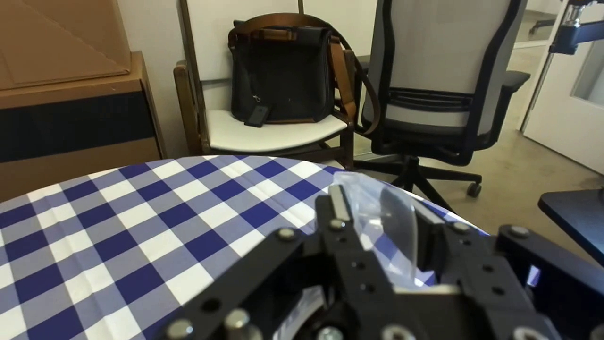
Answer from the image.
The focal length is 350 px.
<question>What's the depth of the point at column 437, row 29 in this frame? Measure in mm.</question>
<answer>About 1133 mm.</answer>
<question>Depth reading at the point at column 570, row 129? Measure in mm.</question>
<answer>About 2079 mm.</answer>
<question>In three-dimensional space, how far apart are the point at column 392, row 323 and the point at column 437, row 29? Measure in mm.</question>
<answer>About 1243 mm.</answer>
<question>What's the camera's distance to the point at column 392, row 323? Measure in mm.</question>
<answer>About 75 mm.</answer>
<question>I'd like to know which is nearer the camera: the point at column 502, row 147 or the point at column 472, row 284.</question>
<answer>The point at column 472, row 284.</answer>
<question>Determine whether the point at column 200, row 318 is positioned farther from the camera than the point at column 269, row 18.</question>
<answer>No.</answer>
<question>So how far is the point at column 200, row 318 from the point at column 269, row 18? Measure in mm.</question>
<answer>About 1211 mm.</answer>
<question>Work out how far the point at column 472, row 284 is from the point at column 570, row 129. Measure in mm.</question>
<answer>About 2548 mm.</answer>
